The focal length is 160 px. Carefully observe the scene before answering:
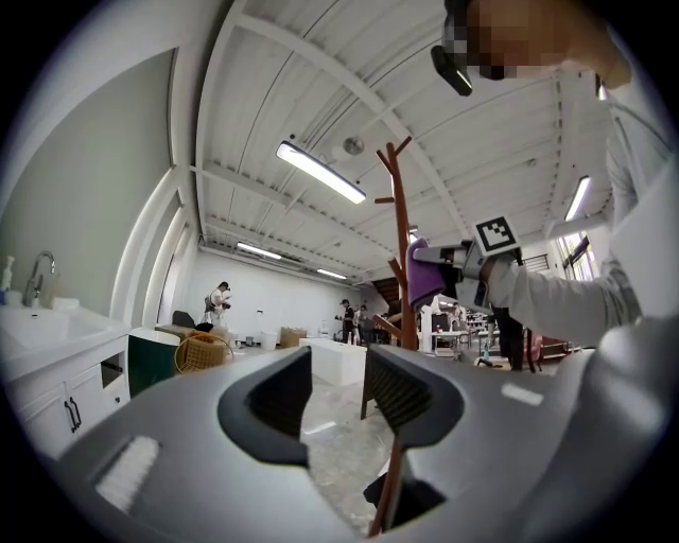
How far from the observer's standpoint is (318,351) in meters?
2.626

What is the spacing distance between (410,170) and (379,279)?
11.678 ft

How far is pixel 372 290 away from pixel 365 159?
4.273m

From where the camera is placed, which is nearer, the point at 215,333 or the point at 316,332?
the point at 215,333

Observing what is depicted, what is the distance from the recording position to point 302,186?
2193 mm

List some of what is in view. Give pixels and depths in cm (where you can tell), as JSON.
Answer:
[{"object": "cloth", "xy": [424, 279], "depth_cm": 28.8}, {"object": "pole", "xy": [403, 249]}]

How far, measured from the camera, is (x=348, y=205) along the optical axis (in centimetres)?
252.7

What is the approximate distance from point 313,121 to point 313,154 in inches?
16.53

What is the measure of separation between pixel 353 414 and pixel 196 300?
170.44 inches

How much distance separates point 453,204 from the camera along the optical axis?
81.03 inches

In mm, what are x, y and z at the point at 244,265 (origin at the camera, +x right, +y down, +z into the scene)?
(-2765, -96, 4118)

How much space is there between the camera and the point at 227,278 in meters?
3.796

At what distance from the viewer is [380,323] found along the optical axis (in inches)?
15.00

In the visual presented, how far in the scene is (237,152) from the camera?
155.8 centimetres

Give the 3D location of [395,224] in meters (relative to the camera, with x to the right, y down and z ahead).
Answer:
(1.024, -0.863, 2.923)

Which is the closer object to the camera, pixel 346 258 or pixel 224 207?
pixel 224 207

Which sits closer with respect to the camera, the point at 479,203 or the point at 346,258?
the point at 479,203

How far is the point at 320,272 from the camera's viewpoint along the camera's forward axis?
4.858 m
